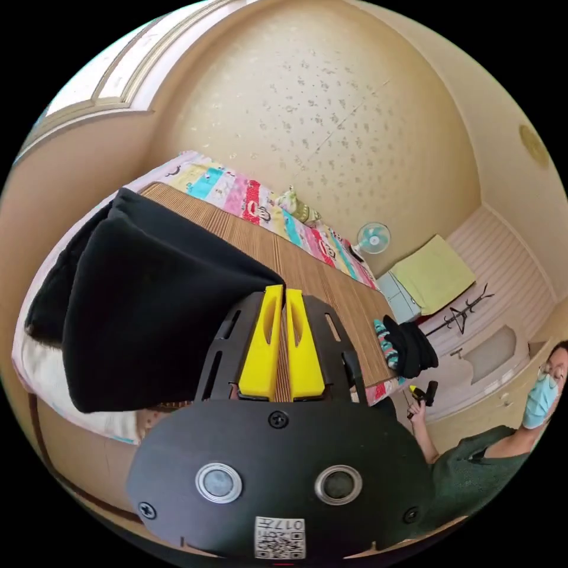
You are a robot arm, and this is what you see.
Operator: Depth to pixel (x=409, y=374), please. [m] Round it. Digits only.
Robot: 0.8
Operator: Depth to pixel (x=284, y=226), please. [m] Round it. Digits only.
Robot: 1.2
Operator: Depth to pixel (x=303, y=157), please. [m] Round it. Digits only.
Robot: 1.3
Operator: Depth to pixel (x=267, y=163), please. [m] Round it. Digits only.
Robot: 1.3
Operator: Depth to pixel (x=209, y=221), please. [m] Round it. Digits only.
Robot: 0.7
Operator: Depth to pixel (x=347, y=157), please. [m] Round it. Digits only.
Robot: 1.3
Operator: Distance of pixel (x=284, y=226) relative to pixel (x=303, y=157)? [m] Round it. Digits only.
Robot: 0.8
